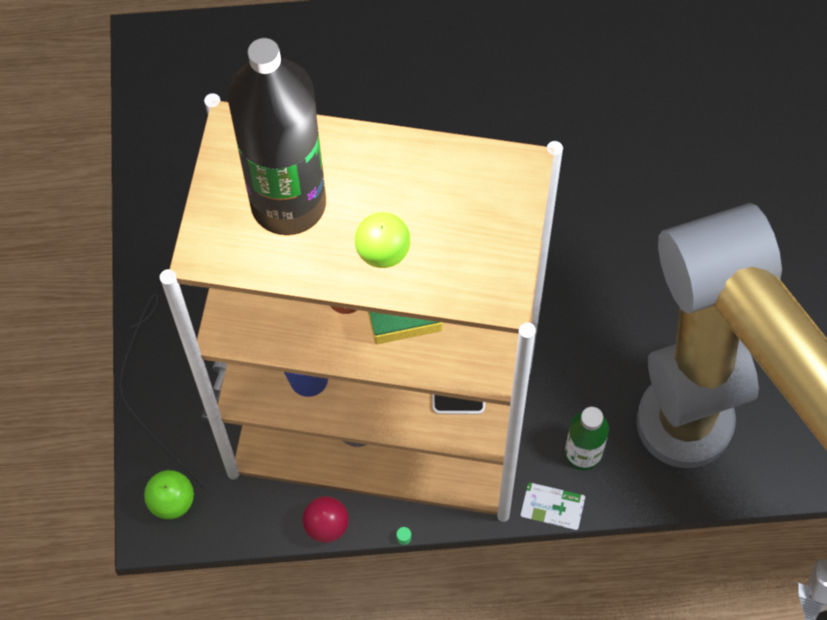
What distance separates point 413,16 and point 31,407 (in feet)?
3.535

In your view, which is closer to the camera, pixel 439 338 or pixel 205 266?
pixel 205 266

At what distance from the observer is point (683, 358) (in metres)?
2.283

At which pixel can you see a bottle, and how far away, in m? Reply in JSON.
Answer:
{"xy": [586, 439], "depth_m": 2.404}

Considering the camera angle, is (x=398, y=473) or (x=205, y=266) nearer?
(x=205, y=266)

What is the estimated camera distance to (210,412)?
225.2 centimetres

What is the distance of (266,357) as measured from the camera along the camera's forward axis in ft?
6.853

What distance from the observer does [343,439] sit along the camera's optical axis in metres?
2.289

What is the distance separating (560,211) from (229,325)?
2.505ft

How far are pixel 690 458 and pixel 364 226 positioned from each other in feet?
2.742

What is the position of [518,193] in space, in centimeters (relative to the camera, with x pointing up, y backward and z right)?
(13.3, -192.7, 12.0)

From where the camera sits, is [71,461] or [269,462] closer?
[269,462]

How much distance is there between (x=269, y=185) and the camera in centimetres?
180.1

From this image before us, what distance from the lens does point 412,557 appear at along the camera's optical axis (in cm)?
311.2

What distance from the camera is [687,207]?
2687 millimetres

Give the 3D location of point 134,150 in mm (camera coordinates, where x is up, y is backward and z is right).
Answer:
(259, -2740, -453)

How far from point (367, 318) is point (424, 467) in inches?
17.87

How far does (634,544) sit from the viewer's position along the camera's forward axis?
311.8cm

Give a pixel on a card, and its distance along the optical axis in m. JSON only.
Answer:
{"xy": [552, 506], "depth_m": 2.484}
